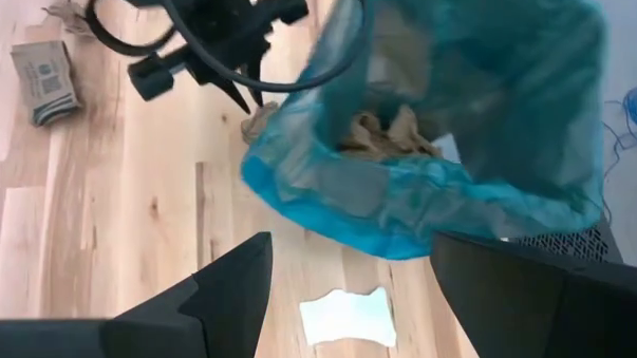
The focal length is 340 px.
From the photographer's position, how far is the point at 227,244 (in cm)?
41.7

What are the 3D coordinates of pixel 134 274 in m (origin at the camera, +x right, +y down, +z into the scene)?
(-0.217, 0.112, 0.398)

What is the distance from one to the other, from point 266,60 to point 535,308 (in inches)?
19.05

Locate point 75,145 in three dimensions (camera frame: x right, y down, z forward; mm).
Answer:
(-310, -43, 432)

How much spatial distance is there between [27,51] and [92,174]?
0.182 m

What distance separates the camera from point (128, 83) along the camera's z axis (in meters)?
0.462

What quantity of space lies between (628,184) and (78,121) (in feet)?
5.991

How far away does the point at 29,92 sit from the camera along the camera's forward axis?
42.7 centimetres

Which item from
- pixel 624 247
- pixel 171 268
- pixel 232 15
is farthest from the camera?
pixel 624 247

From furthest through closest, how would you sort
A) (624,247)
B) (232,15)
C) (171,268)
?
(624,247) → (171,268) → (232,15)

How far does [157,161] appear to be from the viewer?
1.434ft

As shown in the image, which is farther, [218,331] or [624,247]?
[624,247]

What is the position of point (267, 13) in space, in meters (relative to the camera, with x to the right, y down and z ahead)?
(-0.048, -0.157, 0.326)

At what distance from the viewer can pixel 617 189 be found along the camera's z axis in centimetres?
136.0

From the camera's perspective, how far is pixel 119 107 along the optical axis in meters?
0.452

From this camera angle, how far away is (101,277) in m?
0.394

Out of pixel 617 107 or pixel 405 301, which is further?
pixel 617 107

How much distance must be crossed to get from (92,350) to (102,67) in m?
0.536

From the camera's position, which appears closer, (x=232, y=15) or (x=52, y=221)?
(x=232, y=15)

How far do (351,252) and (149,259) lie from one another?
244 mm

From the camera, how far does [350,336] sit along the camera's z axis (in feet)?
1.316

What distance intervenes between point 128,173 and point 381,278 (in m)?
0.345

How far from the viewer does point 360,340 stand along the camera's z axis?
401 millimetres
